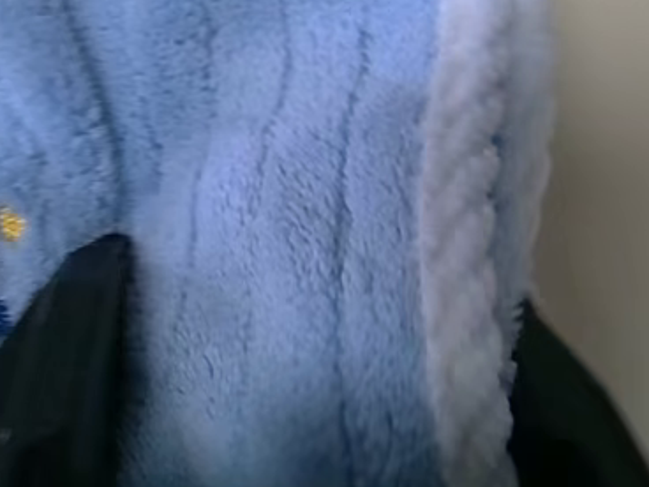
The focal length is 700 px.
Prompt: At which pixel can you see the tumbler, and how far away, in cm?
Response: I don't see a tumbler.

Prompt: I'd like the distance from the camera to the spot at (173, 203).
Response: 9.1 cm

Prompt: What's the spatial distance between the rag located at (265, 142) and the spot at (0, 408)?
Response: 4.4 cm

Prompt: Camera distance of the spot at (295, 87)?
Response: 8.7 cm

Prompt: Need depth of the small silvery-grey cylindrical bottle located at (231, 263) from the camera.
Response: This photo doesn't show any small silvery-grey cylindrical bottle.

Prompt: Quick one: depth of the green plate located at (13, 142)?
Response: I don't see any green plate in this image.

